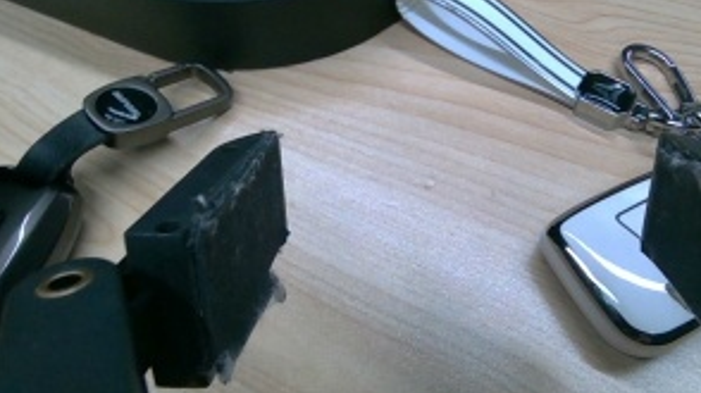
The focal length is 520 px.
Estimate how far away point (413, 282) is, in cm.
13.9
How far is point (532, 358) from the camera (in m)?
0.128
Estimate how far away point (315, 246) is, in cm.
14.4
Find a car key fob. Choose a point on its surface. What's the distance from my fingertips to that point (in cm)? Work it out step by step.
Where the fingertips would meet: pixel (464, 175), depth ≈ 11.2 cm
Car key fob: pixel (618, 289), depth ≈ 12.2 cm
Ahead = object depth - fingertip depth = 12.2 - 11.2 = 1.0 cm
Right of the fingertips ≈ 3.7 cm
Down from the fingertips ≈ 2.8 cm
Distance = sqrt(ahead^2 + right^2 + down^2) = sqrt(1.0^2 + 3.7^2 + 2.8^2) = 4.7 cm
